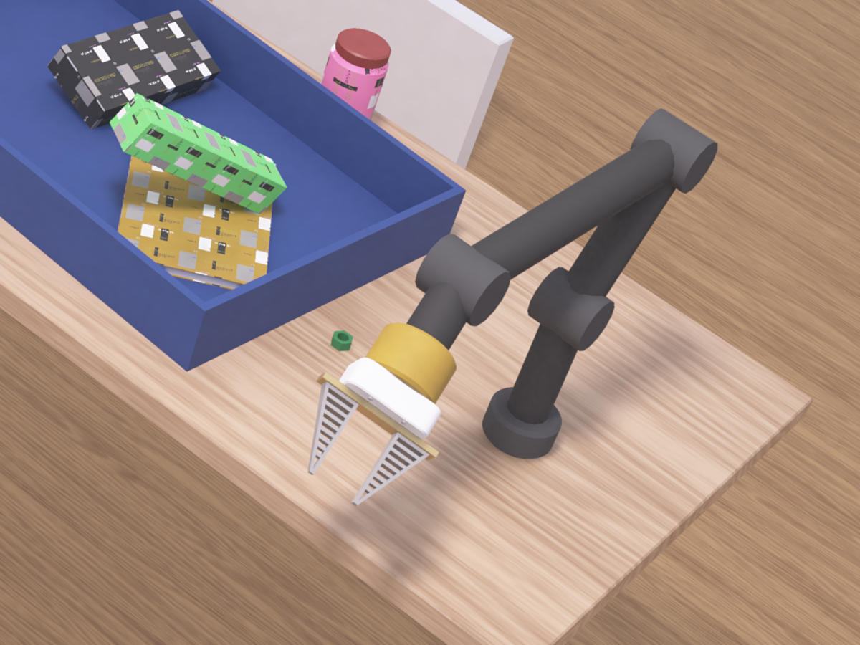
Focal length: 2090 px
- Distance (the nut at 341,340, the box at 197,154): 23 cm
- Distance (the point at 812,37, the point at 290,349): 303 cm
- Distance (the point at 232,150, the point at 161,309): 23 cm
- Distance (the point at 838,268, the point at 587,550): 224 cm
